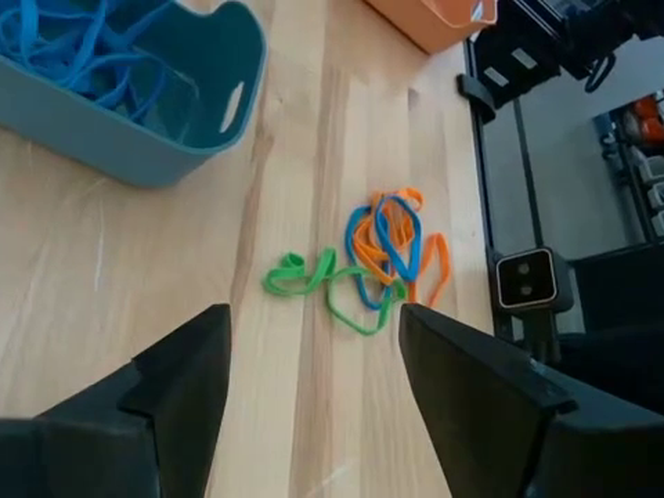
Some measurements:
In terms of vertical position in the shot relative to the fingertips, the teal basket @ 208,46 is further up.
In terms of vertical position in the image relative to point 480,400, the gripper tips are further up.
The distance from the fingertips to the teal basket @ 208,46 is 0.194 metres.
